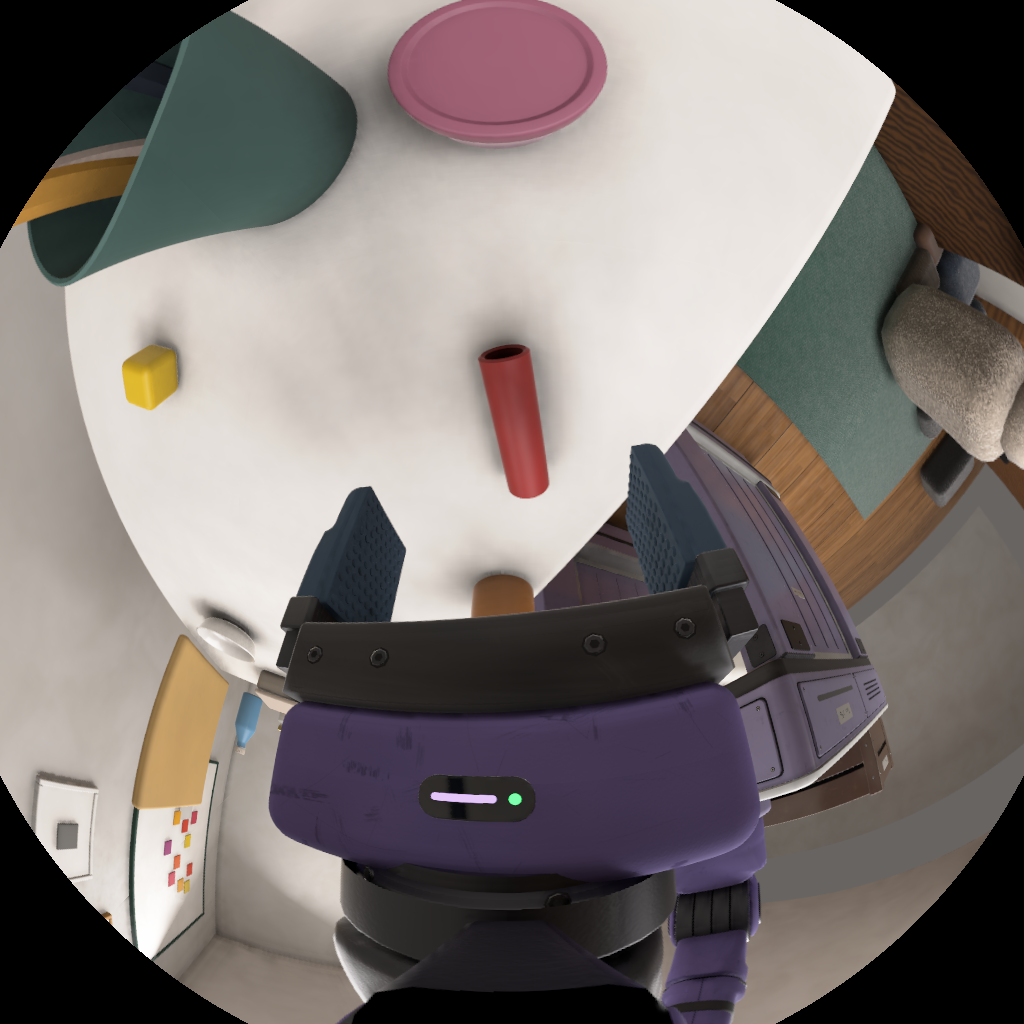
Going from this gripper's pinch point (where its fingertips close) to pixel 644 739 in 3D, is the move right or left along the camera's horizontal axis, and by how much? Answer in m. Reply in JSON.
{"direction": "right", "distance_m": 0.024}

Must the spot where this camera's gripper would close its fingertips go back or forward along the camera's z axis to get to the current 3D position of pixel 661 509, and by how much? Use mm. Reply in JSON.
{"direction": "back", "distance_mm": 41}

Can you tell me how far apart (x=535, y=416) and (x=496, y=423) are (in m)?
0.019

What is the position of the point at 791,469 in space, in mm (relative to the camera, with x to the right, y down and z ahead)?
(1127, -171, 1075)

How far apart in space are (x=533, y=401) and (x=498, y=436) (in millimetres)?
26

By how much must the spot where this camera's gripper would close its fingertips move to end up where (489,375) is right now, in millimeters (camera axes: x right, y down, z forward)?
(-7, -57, 13)

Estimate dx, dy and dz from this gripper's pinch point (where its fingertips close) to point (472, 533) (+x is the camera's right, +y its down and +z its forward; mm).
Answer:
(-25, 19, 113)

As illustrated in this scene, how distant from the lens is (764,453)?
40.59 inches

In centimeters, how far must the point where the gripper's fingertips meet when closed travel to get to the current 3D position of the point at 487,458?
7.5

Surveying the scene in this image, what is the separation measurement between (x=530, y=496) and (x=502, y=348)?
0.080m

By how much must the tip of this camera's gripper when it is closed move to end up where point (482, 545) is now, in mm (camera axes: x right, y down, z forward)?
(-19, 28, 122)

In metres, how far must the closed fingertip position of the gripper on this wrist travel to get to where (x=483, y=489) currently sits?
0.087

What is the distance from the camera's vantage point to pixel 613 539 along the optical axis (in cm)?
113.0

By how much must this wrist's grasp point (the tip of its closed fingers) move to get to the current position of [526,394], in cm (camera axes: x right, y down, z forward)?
(0.9, -5.0, 1.9)

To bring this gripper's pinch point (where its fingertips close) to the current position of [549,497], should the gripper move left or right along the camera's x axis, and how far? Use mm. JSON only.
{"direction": "right", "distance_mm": 27}

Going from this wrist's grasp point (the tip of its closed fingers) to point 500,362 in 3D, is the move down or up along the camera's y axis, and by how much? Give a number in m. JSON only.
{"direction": "up", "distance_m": 0.060}

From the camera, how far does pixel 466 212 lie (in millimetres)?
109

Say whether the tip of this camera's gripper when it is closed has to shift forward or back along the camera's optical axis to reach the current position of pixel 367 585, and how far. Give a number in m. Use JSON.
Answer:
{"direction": "back", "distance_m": 0.021}

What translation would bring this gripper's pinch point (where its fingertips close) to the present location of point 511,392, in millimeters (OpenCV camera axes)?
(3, -50, 16)

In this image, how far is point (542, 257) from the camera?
12.4cm
